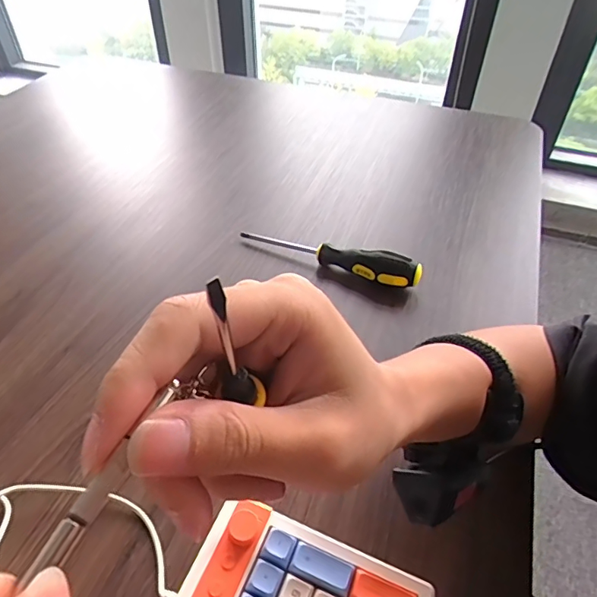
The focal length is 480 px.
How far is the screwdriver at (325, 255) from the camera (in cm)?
50.6
